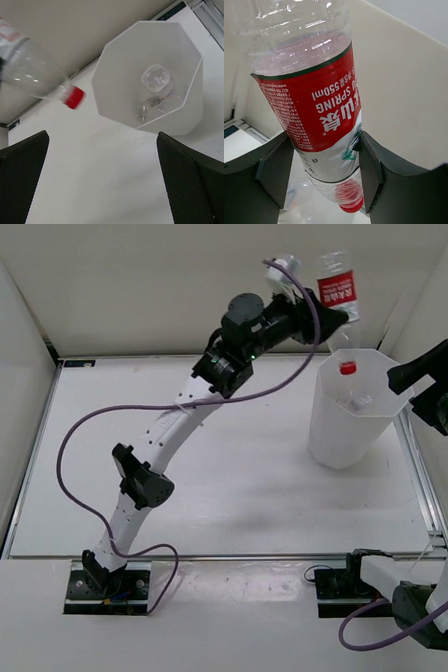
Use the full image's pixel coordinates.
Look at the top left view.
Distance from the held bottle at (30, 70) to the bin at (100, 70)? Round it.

21 centimetres

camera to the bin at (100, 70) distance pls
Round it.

41 centimetres

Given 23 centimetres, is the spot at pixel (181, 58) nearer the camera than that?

nope

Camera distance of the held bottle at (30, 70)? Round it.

22 centimetres

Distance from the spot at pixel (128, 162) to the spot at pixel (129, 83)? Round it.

28 centimetres

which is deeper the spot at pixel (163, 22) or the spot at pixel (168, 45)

the spot at pixel (168, 45)

